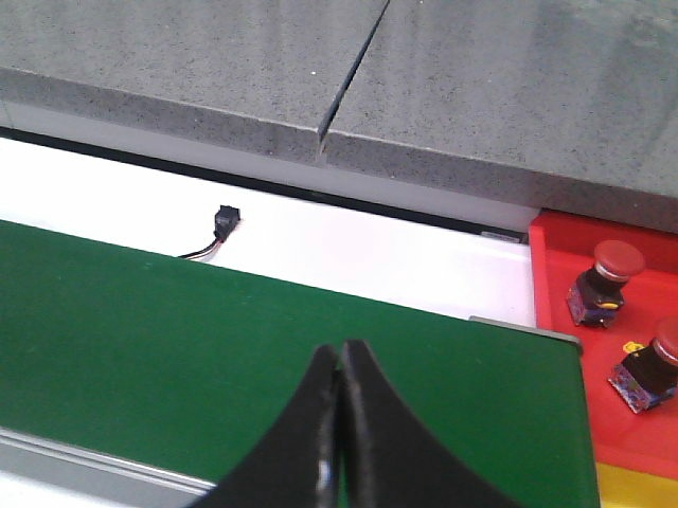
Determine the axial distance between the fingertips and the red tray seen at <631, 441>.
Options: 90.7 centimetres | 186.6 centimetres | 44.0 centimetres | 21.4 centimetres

21.4 centimetres

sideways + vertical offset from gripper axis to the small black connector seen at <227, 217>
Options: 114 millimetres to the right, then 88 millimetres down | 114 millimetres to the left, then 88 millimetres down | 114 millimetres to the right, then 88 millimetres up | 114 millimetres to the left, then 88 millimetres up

114 millimetres to the left, then 88 millimetres down

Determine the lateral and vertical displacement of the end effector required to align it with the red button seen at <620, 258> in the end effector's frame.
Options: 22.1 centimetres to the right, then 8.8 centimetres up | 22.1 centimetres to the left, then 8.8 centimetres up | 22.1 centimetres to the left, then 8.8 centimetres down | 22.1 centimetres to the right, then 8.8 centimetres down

22.1 centimetres to the right, then 8.8 centimetres down

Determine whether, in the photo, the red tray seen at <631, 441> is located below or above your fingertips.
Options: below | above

below

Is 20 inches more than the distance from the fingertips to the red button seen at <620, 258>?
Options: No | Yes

Yes

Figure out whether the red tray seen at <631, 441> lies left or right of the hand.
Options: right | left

right

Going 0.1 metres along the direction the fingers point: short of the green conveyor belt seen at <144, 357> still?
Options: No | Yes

Yes

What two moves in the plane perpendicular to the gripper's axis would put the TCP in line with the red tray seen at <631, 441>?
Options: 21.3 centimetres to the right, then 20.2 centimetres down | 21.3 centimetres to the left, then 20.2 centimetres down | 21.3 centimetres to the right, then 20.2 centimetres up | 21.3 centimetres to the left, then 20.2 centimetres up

21.3 centimetres to the right, then 20.2 centimetres down

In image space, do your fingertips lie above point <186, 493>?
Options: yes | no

yes

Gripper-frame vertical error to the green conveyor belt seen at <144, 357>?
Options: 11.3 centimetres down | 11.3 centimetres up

11.3 centimetres down

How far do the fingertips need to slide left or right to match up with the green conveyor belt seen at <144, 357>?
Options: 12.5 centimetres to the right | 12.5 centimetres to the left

12.5 centimetres to the left

